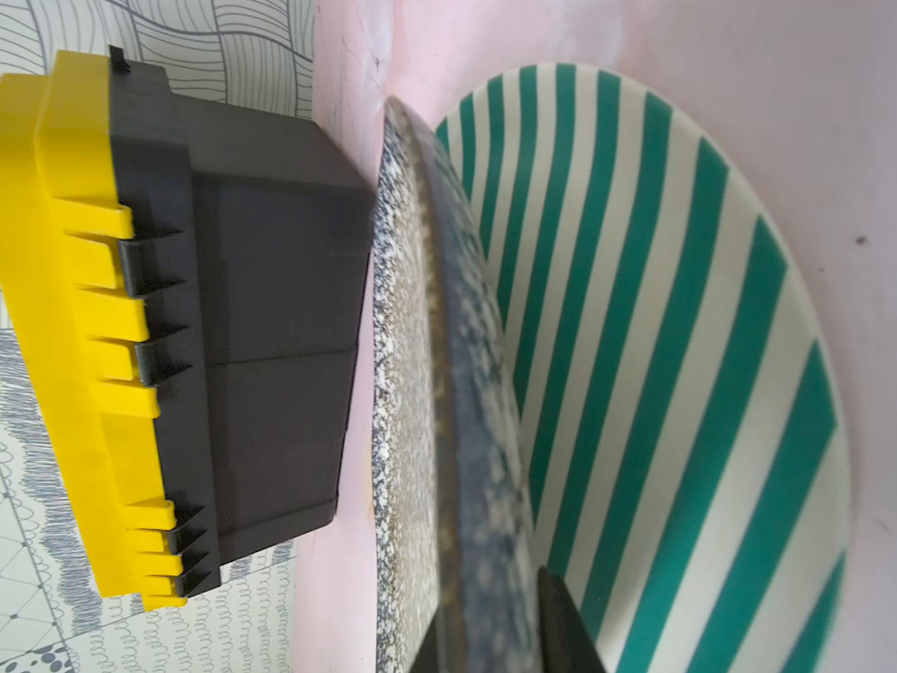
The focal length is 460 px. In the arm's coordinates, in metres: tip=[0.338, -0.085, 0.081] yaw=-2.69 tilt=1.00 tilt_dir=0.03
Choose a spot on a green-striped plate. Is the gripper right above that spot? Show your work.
Green-striped plate: pixel (665, 368)
Going straight down, the gripper lands at: (692, 514)
Error right in the picture ≈ -0.010 m
Error up in the picture ≈ 0.039 m
Picture right, in the arm's axes = (cos(yaw), sin(yaw)) = (cos(-2.69), sin(-2.69)) = (-0.900, -0.436)
Picture up, in the arm's axes = (-sin(yaw), cos(yaw)) = (0.436, -0.900)
Move = error right × picture right + error up × picture up = -0.010 × (-0.900, -0.436) + 0.039 × (0.436, -0.900) = (0.026, -0.031) m
New position = tip + move = (0.338, -0.085) + (0.026, -0.031) = (0.364, -0.116) m
Distance to move = √(0.026² + (-0.031)²) = 0.040 m
Lined up (within 0.02 m)? 0.040 ≥ 0.02, so no
